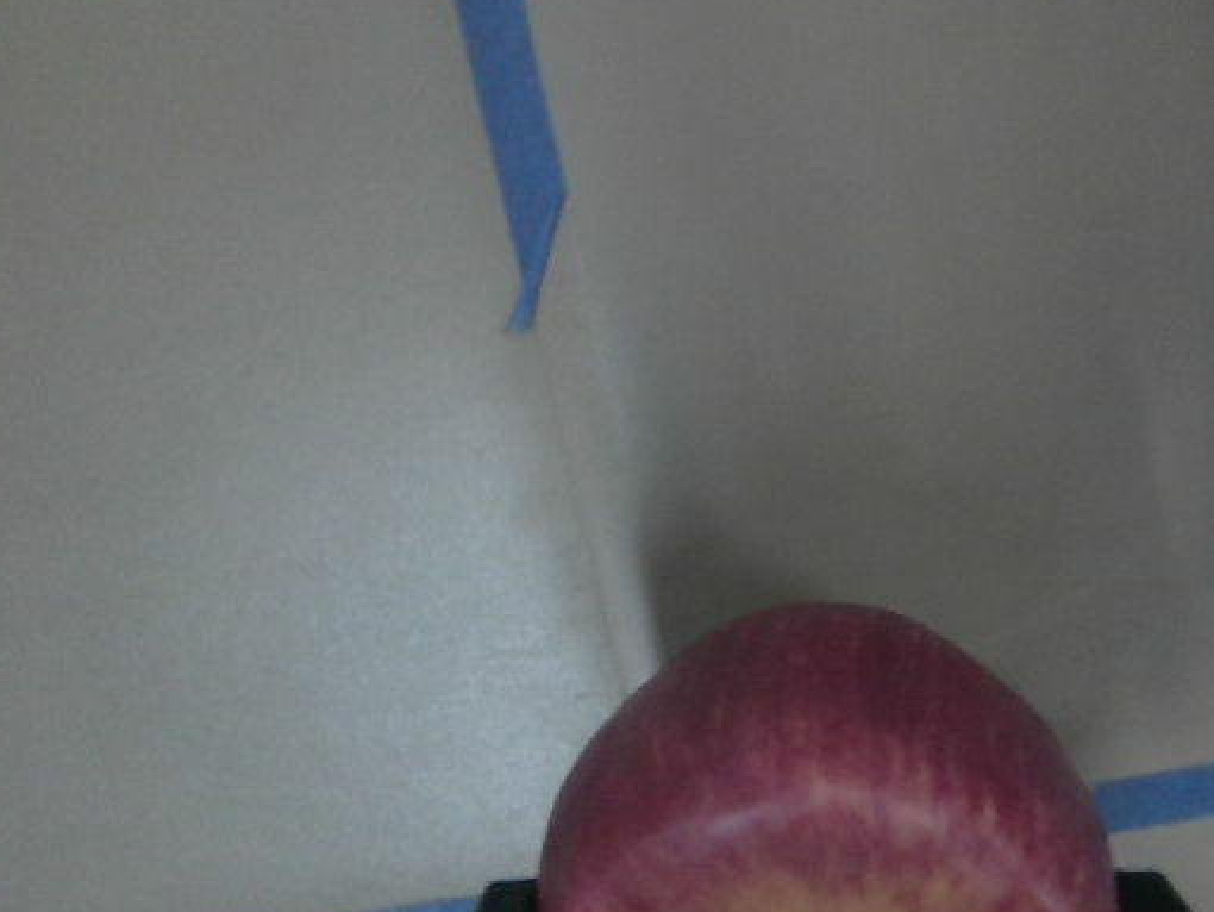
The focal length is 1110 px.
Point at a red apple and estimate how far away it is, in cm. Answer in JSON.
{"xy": [824, 875], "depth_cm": 11.9}
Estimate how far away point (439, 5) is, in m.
0.162
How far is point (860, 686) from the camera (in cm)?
13.0
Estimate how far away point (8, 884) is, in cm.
20.4
